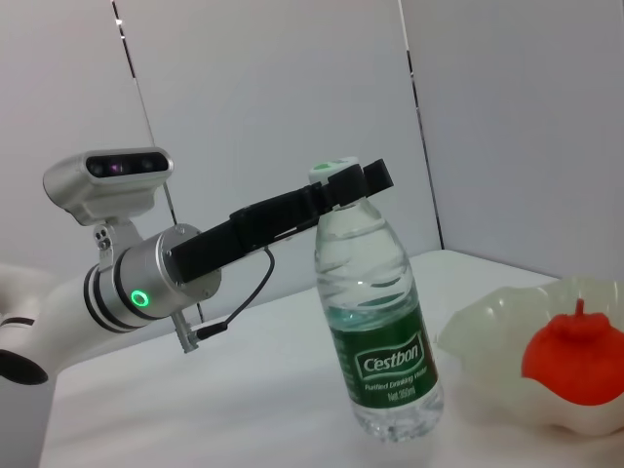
**Question:** Find the depth of the surface at x=489, y=373. I need it in metres. Just the number.
**Answer:** 0.475

**Question:** Find the depth of the fruit plate at x=487, y=341. I need it in metres. Just the number.
**Answer:** 0.523

**Question:** Find the depth of the surface at x=105, y=80. I need it in metres. Just the number.
**Answer:** 0.764

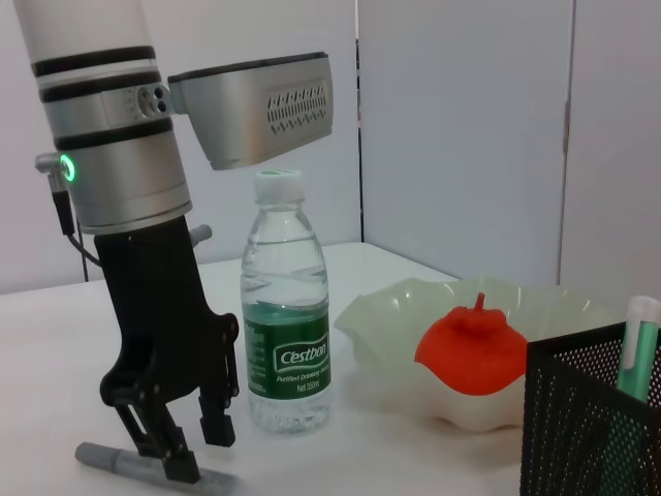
**Question:** Find the depth of the knife at x=155, y=465. I need it in metres. Just the number.
**Answer:** 0.379

**Question:** Find the depth of the surface at x=1, y=290. I need it in metres. Just the number.
**Answer:** 0.767

**Question:** Find the depth of the plate at x=413, y=310. I need it in metres. Just the number.
**Answer:** 0.556

